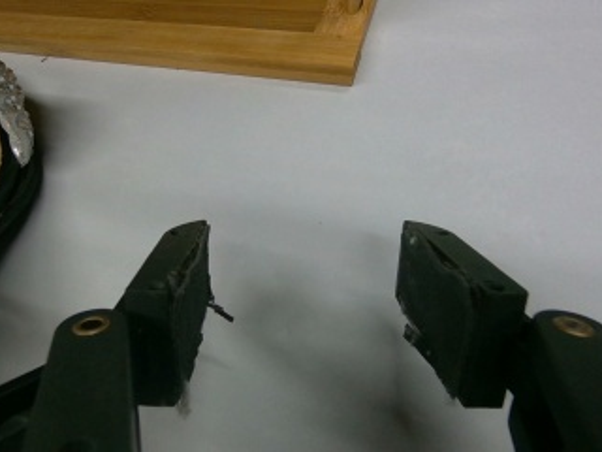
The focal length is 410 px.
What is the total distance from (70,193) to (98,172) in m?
0.013

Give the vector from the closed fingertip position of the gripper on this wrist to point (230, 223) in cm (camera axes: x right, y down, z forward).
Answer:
(-2.4, -0.7, 2.6)

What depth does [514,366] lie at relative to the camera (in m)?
0.071

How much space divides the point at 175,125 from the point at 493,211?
122mm

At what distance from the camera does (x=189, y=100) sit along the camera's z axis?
0.562 ft

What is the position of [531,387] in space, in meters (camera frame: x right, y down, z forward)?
(0.035, 0.025, 0.066)

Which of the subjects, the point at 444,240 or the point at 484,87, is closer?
the point at 444,240

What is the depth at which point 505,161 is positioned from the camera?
0.145 meters

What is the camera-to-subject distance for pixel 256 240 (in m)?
0.135

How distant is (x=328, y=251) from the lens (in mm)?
131

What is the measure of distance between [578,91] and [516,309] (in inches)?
5.09

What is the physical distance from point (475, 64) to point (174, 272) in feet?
0.501

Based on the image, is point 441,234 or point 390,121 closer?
point 441,234

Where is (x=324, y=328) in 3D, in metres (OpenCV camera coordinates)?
(0.007, 0.029, 0.119)

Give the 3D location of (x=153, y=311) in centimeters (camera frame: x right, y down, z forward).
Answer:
(-2.5, 1.4, 6.7)

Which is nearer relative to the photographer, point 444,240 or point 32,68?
point 444,240

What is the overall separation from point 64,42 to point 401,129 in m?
0.163

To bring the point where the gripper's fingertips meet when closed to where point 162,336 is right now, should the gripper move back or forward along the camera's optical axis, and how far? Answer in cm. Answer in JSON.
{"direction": "back", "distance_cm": 4.5}

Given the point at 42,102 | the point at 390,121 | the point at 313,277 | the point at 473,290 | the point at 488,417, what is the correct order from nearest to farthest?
the point at 473,290 → the point at 488,417 → the point at 313,277 → the point at 390,121 → the point at 42,102

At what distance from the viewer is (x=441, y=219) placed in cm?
13.5

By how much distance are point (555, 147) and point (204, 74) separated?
0.140 m

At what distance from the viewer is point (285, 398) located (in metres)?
0.109

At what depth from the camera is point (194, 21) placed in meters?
0.191

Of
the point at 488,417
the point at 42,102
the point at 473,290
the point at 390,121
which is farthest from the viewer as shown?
the point at 42,102

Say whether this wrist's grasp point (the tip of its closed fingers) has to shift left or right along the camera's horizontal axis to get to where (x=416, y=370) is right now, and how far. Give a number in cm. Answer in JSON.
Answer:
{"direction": "right", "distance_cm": 3.1}

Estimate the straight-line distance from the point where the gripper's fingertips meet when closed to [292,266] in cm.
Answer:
1.8

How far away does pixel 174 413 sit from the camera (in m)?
0.109
